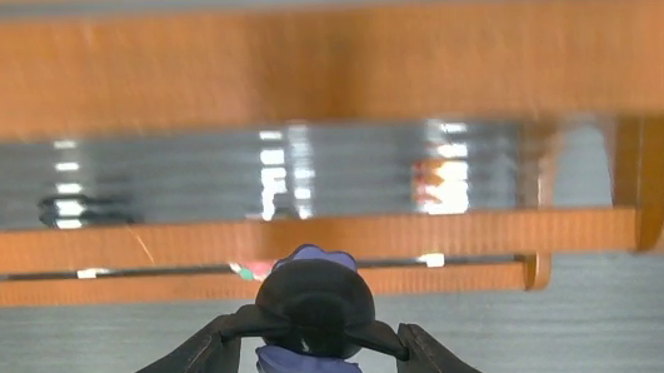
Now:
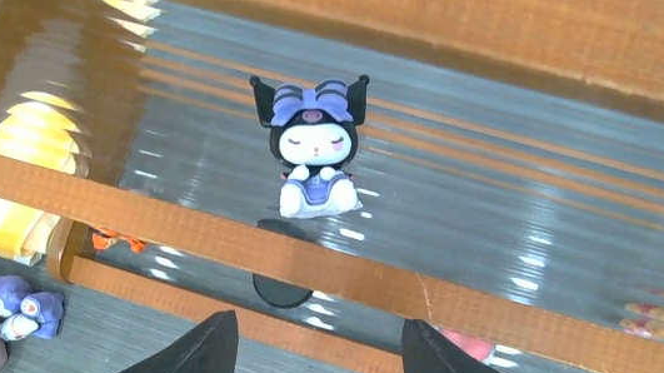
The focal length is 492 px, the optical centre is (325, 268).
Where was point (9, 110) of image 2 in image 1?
out of view
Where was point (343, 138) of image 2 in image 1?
moved
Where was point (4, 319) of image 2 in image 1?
out of view
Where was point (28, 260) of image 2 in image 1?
out of view
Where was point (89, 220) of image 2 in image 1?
out of view
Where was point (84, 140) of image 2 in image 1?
out of view
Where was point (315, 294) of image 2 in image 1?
hidden
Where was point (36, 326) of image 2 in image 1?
out of view
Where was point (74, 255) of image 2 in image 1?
out of view
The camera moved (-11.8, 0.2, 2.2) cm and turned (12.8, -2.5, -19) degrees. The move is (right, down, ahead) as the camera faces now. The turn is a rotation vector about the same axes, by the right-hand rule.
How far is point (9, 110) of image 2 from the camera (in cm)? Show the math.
Match in image 1: out of view, so can't triangulate
Estimated depth ≈ 25.5 cm
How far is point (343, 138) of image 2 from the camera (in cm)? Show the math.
Match in image 1: it moved, so can't triangulate
Estimated depth ≈ 20.0 cm
